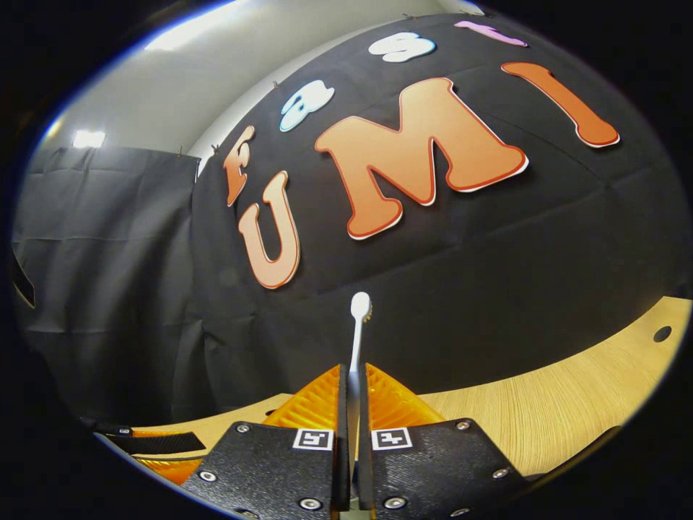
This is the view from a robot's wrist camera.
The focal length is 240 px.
How far is the spot at pixel (201, 126) from me, looking through this camera?

134.1 centimetres

the depth at the spot at pixel (499, 152)?

28.0 centimetres

How far are the spot at pixel (154, 222) and the spot at pixel (175, 214) from each other?

12.3 centimetres

I'd like the distance from the camera to the spot at pixel (227, 417).

43.4 centimetres

distance from camera to the spot at pixel (179, 310)?

80.9 centimetres

